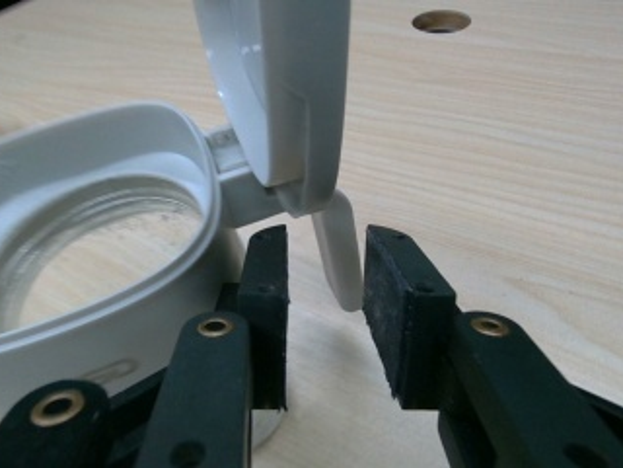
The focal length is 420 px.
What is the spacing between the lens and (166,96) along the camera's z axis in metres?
0.336

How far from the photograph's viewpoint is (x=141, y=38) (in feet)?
1.387

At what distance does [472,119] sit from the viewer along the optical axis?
0.275 metres

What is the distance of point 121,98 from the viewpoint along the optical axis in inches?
13.44

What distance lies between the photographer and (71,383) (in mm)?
59

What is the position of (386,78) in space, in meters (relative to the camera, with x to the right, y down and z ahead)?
(0.056, -0.116, 0.320)

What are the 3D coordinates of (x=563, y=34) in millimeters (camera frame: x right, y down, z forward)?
(196, -156, 339)

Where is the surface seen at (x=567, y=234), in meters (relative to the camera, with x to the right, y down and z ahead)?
(0.122, 0.000, 0.207)

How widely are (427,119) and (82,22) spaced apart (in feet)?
1.404

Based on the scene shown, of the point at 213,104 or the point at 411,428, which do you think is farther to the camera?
the point at 213,104

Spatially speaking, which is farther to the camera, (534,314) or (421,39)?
(421,39)

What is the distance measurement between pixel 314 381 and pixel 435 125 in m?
0.183

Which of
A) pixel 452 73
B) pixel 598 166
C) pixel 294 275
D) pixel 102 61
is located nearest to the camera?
pixel 294 275

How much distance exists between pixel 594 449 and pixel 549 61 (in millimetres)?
336

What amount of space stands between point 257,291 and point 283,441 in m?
0.105

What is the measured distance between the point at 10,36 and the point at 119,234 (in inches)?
16.17

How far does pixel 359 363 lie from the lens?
17.3 cm

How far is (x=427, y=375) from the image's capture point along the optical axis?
7.9 centimetres

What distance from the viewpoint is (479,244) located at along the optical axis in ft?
0.682

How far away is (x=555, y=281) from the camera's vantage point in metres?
0.191

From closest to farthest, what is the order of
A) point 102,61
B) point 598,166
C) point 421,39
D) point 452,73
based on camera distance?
point 598,166
point 452,73
point 421,39
point 102,61

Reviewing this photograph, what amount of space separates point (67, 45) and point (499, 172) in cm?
44.2

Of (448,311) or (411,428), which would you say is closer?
(448,311)
